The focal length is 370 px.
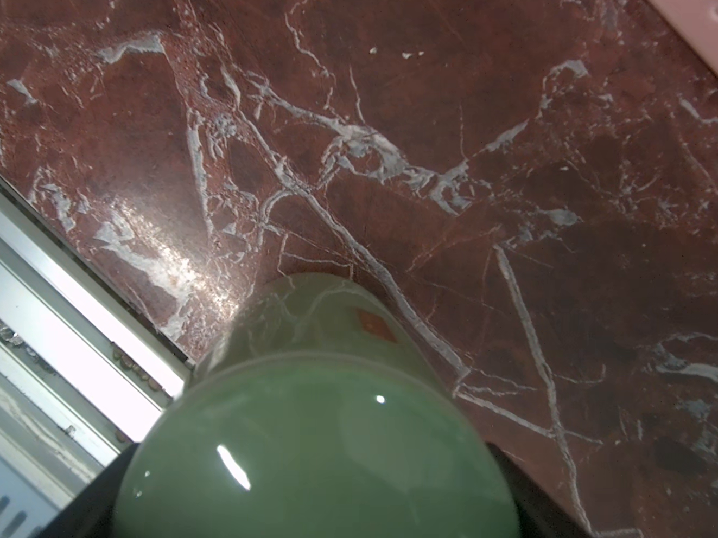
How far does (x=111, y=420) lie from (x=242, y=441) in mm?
157

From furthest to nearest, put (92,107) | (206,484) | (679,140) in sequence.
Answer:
(679,140), (92,107), (206,484)

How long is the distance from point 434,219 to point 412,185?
0.74 inches

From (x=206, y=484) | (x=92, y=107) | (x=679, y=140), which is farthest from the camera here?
(x=679, y=140)

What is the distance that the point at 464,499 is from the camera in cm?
6.9

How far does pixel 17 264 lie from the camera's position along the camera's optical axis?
15.7 cm

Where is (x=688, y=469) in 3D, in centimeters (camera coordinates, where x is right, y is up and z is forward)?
(16.2, -9.3, 21.2)

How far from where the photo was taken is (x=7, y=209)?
0.154 metres

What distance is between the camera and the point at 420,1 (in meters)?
0.168

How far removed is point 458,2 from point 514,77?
0.041m

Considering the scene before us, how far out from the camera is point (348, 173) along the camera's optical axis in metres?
0.173

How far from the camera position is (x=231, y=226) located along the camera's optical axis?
6.65 inches

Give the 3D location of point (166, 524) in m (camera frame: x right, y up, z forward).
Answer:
(-0.034, -0.041, 0.061)

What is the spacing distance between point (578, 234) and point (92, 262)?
0.235 meters

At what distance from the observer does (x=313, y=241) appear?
0.573ft

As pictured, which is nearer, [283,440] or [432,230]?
[283,440]

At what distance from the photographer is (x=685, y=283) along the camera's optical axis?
20.0cm

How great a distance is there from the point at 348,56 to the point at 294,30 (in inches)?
1.07

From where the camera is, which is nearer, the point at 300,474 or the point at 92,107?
the point at 300,474

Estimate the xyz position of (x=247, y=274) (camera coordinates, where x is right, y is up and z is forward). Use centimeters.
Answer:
(-5.5, -0.2, 17.3)

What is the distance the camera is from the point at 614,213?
0.192 metres

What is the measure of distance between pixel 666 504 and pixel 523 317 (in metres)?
0.117

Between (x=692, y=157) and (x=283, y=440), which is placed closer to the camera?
(x=283, y=440)
